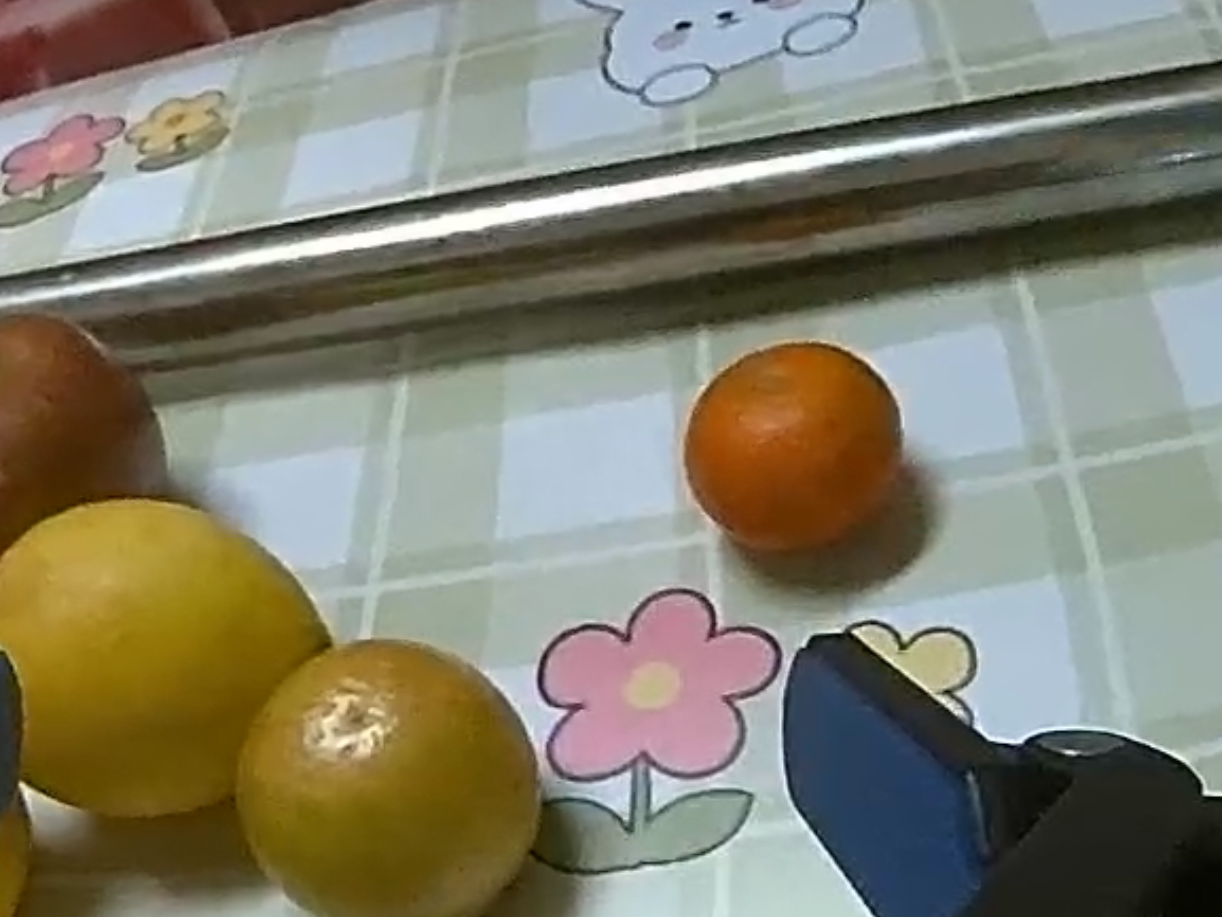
closer: the small mandarin or the greenish-yellow citrus - The greenish-yellow citrus.
required jaw opening for the small mandarin - 37 mm.
object width the greenish-yellow citrus - 46 mm.
Euclidean distance the greenish-yellow citrus located at (390,790) to the small mandarin located at (788,441) - 88 mm.
